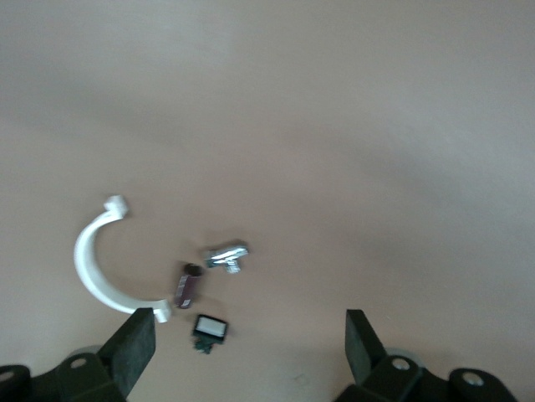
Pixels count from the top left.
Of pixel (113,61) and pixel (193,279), pixel (113,61) is lower.
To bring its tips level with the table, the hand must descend eleven inches.
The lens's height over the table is sixteen inches.
